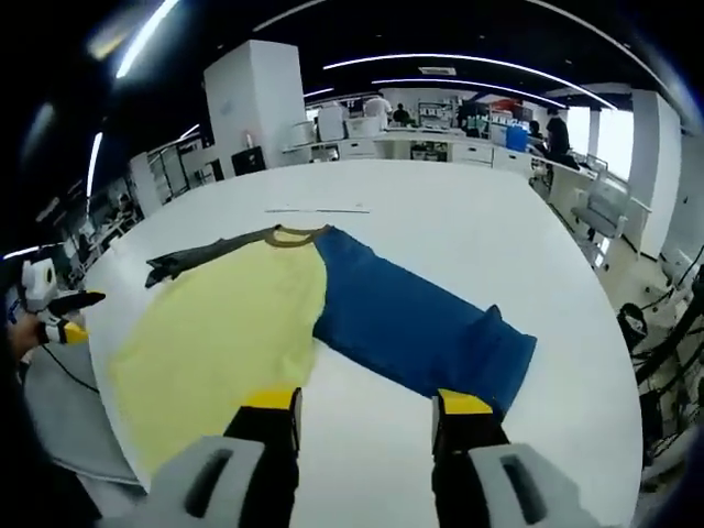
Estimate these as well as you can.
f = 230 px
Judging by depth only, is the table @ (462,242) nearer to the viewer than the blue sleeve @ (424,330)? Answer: no
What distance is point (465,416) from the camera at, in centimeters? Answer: 7.4 cm
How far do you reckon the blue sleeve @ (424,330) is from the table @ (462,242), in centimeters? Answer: 19.5 cm
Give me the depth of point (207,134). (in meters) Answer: 2.218 m
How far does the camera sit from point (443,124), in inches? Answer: 174.2 in
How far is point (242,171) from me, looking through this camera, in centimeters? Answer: 228.3 cm
